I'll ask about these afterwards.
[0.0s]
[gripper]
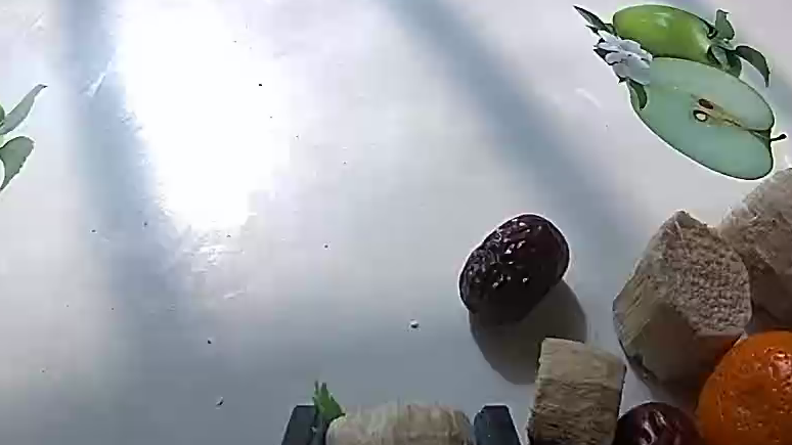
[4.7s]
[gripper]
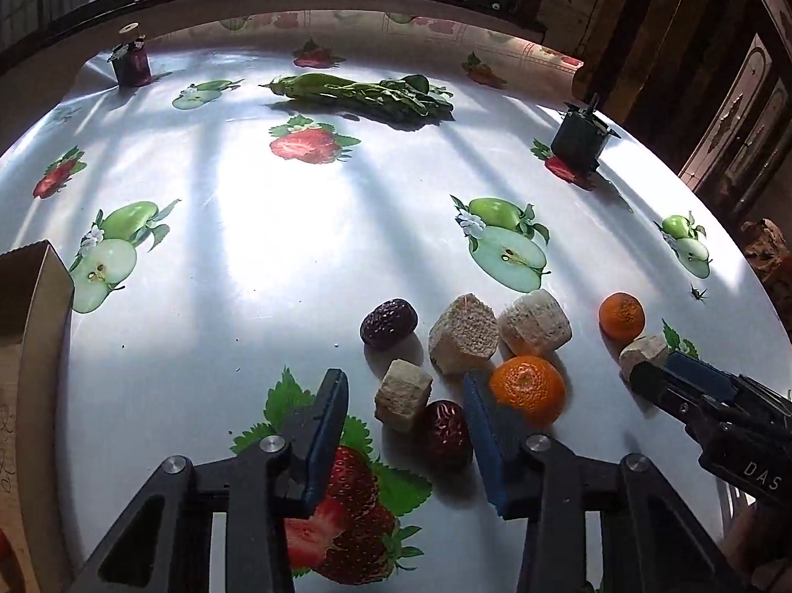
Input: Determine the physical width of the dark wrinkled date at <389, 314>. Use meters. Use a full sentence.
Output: A grasp on the dark wrinkled date at <389, 314> requires a jaw opening of about 0.019 m.
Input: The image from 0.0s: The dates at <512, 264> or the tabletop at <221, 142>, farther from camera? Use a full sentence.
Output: Comparing the dates at <512, 264> with the tabletop at <221, 142>, the object at greater depth is the tabletop.
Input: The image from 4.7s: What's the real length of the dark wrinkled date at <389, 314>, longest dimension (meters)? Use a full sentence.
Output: The object referred to as the dark wrinkled date at <389, 314> is roughly 0.028 m long.
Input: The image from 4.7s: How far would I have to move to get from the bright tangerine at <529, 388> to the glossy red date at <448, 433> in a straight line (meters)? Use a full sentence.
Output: The glossy red date at <448, 433> lies at a distance from the bright tangerine at <529, 388> of about 0.038 m.
